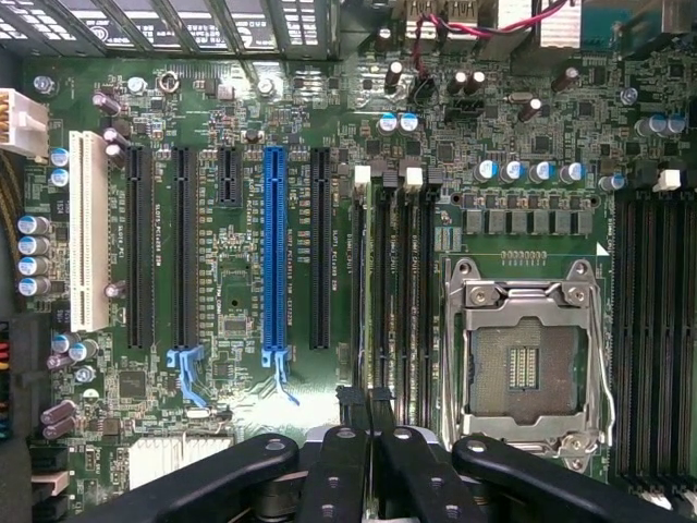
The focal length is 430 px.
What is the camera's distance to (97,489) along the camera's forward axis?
7.80 inches

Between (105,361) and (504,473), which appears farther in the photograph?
(105,361)

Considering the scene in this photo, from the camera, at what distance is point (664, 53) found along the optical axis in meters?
0.203

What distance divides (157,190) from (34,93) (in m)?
0.070

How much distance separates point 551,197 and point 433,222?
0.190 feet

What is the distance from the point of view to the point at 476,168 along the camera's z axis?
19.8 cm

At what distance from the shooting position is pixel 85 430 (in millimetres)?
197

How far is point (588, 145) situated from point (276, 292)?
0.533 feet

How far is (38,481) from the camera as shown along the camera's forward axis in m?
0.189

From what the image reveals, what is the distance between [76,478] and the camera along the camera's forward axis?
197mm

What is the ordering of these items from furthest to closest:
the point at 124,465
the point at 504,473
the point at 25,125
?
1. the point at 124,465
2. the point at 25,125
3. the point at 504,473

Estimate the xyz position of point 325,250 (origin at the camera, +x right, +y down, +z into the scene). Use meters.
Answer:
(-0.010, -0.008, 0.197)

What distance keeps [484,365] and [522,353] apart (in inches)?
0.75

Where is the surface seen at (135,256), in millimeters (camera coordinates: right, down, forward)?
(-96, -5, 193)

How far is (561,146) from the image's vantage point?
201 mm

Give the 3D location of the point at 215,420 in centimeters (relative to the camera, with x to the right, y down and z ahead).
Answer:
(-6.2, 7.2, 19.9)

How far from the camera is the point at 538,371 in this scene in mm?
200

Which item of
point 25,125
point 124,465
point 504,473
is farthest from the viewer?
point 124,465

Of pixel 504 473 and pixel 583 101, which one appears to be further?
pixel 583 101

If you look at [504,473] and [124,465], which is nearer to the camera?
[504,473]

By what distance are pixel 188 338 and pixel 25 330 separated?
0.066m

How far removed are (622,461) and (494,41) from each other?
0.202m

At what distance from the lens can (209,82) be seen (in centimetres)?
19.5
